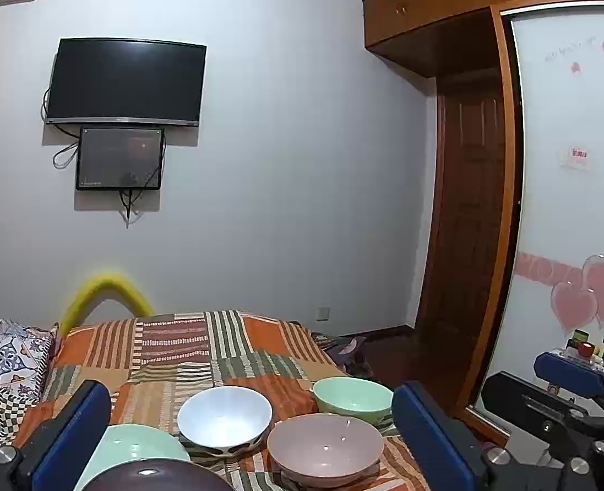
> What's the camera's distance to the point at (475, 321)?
Close to 77.8 in.
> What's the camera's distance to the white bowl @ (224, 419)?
Close to 19.0 in.
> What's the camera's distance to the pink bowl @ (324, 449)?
Close to 16.5 in.
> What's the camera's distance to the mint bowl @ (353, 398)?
Close to 22.3 in.
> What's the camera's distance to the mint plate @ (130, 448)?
Close to 15.3 in.
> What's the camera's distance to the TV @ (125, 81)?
Close to 49.5 in.
